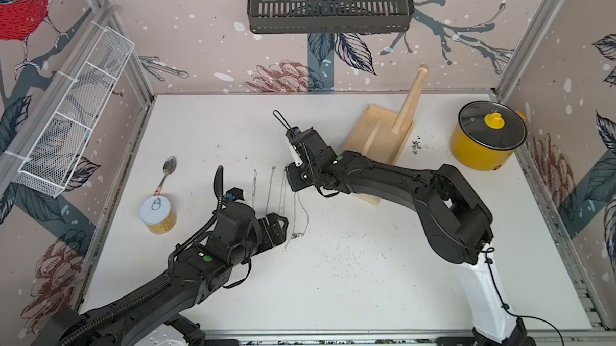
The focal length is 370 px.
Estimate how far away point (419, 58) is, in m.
1.180
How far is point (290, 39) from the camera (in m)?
1.127
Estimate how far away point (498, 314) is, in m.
0.620
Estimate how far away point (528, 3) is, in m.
1.026
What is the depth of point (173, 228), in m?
0.939
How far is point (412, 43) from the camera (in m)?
1.134
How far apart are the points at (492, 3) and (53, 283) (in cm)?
129.7
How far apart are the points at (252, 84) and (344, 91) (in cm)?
31.5
